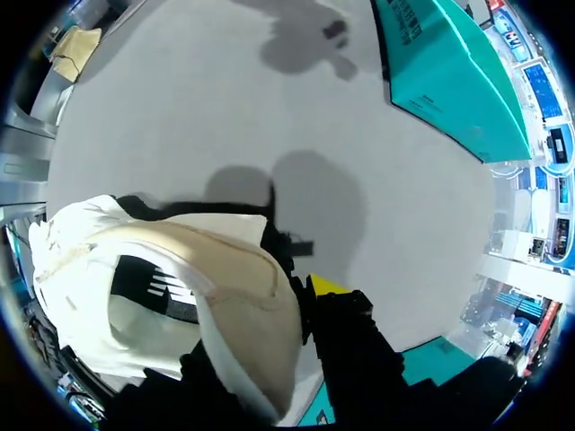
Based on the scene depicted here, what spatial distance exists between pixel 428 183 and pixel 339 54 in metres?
0.22

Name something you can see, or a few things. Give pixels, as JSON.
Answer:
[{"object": "heel collar", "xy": [234, 270]}]

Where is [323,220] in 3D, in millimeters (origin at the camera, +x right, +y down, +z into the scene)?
(34, 14, 202)

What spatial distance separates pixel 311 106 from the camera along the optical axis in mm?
193

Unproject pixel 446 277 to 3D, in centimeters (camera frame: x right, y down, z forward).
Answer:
(28.1, 12.8, 24.1)

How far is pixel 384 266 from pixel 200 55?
14.46 inches

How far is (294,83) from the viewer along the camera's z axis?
18.8 cm

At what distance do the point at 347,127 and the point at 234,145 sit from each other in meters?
0.13

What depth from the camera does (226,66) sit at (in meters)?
0.18

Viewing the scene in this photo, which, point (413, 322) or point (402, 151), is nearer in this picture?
point (402, 151)

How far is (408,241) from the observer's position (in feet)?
0.72

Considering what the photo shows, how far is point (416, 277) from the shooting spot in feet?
0.75

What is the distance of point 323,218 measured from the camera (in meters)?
0.20

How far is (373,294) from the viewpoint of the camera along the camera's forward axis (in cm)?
21.7

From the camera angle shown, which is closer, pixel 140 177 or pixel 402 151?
pixel 140 177

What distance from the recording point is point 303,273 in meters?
0.20

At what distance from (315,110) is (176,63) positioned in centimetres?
20.2

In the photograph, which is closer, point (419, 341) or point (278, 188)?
point (278, 188)
